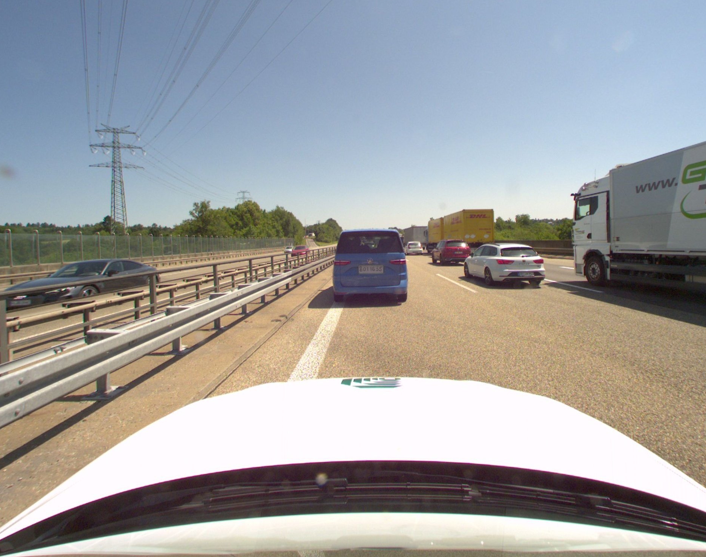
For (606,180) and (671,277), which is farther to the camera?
(606,180)

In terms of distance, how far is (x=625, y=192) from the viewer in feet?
33.0

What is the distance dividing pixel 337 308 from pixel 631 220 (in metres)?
8.54

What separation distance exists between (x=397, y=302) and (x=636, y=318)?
4.85 metres

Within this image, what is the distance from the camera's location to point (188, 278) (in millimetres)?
10574

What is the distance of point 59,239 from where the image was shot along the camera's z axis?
1156 inches

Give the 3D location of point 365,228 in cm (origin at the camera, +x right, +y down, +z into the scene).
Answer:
(33, -127, 931)

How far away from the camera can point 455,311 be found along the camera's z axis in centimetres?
788

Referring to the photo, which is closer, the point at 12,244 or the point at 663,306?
the point at 663,306

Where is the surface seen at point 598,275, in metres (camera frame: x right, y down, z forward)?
(7.97, -0.09, 11.62)

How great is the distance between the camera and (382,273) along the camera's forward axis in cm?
883

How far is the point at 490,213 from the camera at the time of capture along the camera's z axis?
2890 cm

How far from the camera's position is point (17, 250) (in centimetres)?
2584

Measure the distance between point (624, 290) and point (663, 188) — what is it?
309 cm

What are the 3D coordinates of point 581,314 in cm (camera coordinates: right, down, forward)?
(459, 70, 728)

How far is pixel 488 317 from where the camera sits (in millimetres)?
7104

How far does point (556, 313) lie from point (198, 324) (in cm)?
671

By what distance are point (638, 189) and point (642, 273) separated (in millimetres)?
2319

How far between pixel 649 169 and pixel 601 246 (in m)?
2.92

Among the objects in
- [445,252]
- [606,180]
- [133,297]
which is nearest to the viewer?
[133,297]

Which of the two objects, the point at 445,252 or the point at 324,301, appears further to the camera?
the point at 445,252

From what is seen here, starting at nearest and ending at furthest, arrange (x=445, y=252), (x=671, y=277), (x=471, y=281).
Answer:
(x=671, y=277), (x=471, y=281), (x=445, y=252)

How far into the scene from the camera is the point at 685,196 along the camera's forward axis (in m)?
8.03
